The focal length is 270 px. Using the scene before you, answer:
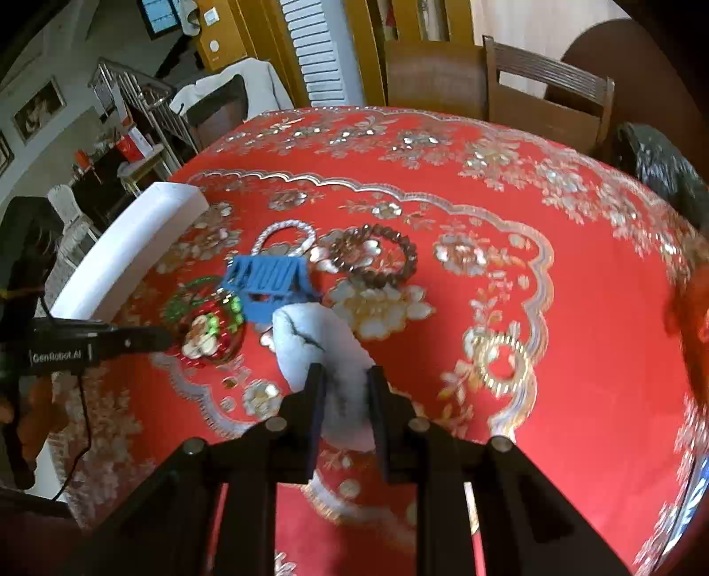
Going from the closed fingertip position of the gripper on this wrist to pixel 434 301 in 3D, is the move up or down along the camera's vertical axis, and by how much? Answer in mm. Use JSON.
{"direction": "up", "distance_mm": 38}

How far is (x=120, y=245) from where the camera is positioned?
1.150 ft

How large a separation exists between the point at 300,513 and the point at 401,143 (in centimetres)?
41.9

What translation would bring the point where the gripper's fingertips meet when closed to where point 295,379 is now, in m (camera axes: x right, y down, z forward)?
(-0.025, 0.002, 0.003)

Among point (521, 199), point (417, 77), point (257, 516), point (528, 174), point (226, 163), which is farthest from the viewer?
point (417, 77)

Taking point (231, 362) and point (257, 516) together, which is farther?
point (231, 362)

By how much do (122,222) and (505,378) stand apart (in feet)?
1.947

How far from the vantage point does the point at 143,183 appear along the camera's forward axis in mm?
2302

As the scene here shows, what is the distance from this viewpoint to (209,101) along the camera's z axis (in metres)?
0.787

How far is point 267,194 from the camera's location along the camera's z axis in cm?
31.2

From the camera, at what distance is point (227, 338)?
0.201 meters

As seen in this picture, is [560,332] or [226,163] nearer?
[560,332]

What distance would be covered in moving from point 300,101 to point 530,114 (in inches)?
35.72

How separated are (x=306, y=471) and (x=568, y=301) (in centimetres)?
22.3

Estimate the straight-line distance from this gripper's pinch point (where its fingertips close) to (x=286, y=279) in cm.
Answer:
7.4

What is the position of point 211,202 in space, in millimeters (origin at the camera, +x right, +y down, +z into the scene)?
(-187, -143, 337)

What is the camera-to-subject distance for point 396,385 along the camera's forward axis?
0.539 ft

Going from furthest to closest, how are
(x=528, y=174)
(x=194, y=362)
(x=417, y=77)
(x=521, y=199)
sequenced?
(x=417, y=77)
(x=528, y=174)
(x=521, y=199)
(x=194, y=362)

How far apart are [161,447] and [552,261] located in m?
0.370

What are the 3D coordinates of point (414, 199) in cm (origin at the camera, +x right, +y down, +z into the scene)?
(7.3, -10.6, 25.5)

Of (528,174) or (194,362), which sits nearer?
(194,362)

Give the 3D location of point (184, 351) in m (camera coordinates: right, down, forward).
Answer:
(-0.138, 0.042, 0.205)

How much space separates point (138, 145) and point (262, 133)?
2.523m

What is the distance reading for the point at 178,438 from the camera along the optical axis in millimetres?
166

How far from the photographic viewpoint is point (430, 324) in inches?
7.15

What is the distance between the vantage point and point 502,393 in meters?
0.145

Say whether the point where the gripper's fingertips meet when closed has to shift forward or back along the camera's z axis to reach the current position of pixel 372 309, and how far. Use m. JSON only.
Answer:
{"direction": "forward", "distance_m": 0.068}
